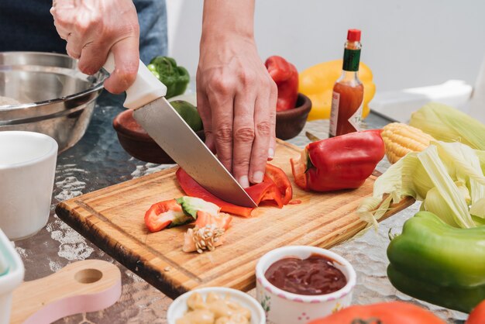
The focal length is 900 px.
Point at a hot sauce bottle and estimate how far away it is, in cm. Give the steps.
Location: (348, 91)
Opposite edges: (342, 134), (355, 29)
Span in pixels = √((355 - 342)² + (134 - 29)²) = 106 px
Actual span ≈ 14.8 cm
Depth = focal length · actual span / span in pixels = 900 · 14.8 / 106 = 125.7 cm
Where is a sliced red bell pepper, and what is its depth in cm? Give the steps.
Location: (256, 191)
Opposite edges: (184, 190), (292, 190)
Span in pixels = 292 - 184 = 108 px
Actual span ≈ 13.4 cm
Depth = focal length · actual span / span in pixels = 900 · 13.4 / 108 = 111.7 cm
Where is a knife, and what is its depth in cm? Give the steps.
Location: (179, 136)
Opposite edges: (108, 56), (245, 206)
Span in pixels = √((245 - 108)² + (206 - 56)²) = 203 px
Actual span ≈ 23.8 cm
Depth = focal length · actual span / span in pixels = 900 · 23.8 / 203 = 105.5 cm
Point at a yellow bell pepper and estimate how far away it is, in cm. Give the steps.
Location: (325, 84)
Opposite edges: (298, 90), (373, 83)
Span in pixels = √((373 - 298)² + (90 - 83)²) = 75 px
Actual span ≈ 12.1 cm
Depth = focal length · actual span / span in pixels = 900 · 12.1 / 75 = 145.2 cm
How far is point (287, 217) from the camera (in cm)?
107.4
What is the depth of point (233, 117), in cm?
113.0
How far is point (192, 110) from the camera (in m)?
1.213
